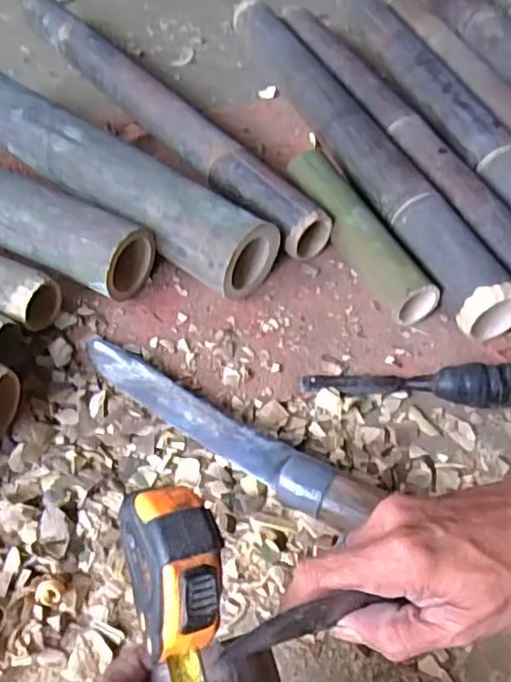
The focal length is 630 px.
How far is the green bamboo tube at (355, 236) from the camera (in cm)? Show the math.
Opposite edges: (292, 158), (426, 317)
Physical size ≈ 21.6 cm
Apparent size = √((426 − 292)² + (317 − 158)²) = 208 px
Depth = focal length × physical size / apparent size = 630 × 21.6 / 208 = 65.4 cm
